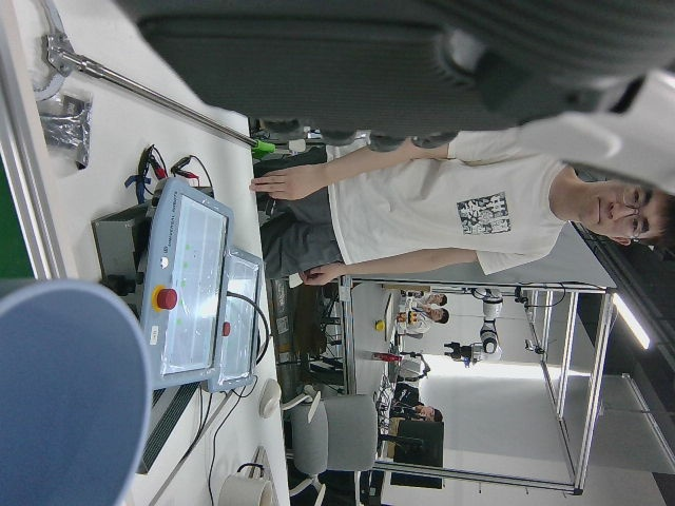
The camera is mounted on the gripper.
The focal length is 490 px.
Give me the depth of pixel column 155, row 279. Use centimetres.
67.3 cm
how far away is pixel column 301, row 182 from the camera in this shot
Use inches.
43.0 in
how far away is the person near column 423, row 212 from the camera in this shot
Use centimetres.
120.3 cm
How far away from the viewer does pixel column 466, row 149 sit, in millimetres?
1132 mm
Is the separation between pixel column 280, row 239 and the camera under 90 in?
Yes
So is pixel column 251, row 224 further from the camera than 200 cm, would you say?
No
